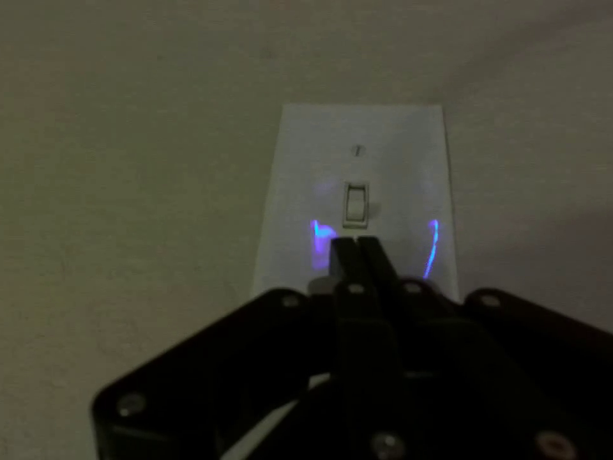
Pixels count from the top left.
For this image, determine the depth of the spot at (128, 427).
7.8cm
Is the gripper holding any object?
No, it isn't holding anything
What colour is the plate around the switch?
White or light grey
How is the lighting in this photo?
The scene is dim, with the gripper showing up as very dark.
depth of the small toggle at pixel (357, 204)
21.5cm
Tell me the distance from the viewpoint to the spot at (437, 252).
20.0cm
